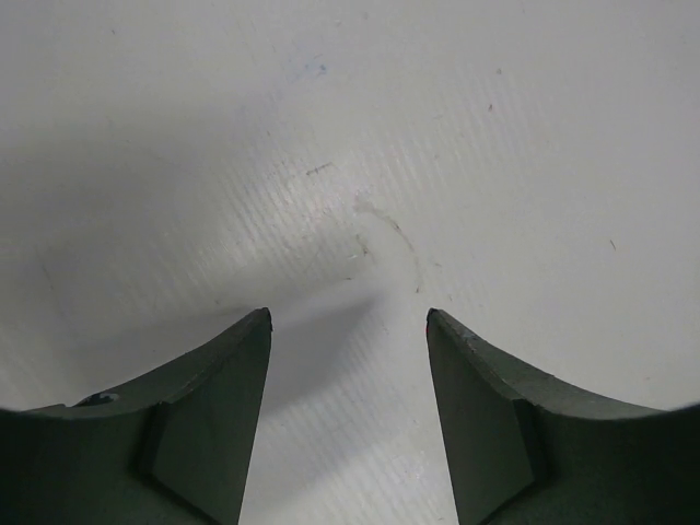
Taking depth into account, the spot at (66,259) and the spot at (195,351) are 0.06 m apart.
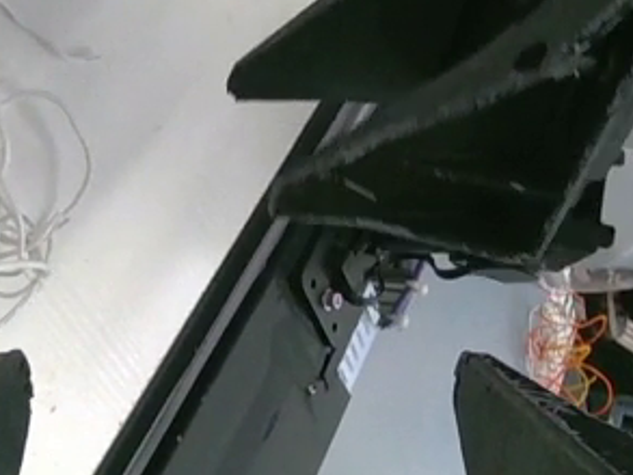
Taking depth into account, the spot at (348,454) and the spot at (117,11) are 0.34 m apart.
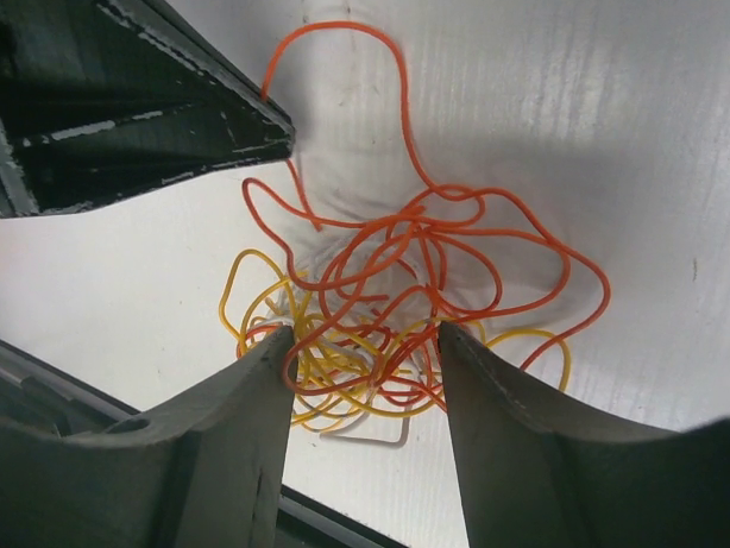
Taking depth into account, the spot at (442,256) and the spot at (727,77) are 0.09 m apart.
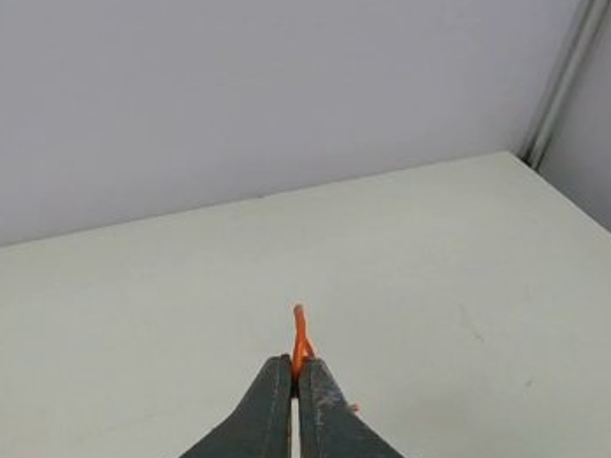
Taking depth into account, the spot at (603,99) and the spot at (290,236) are 0.47 m apart.
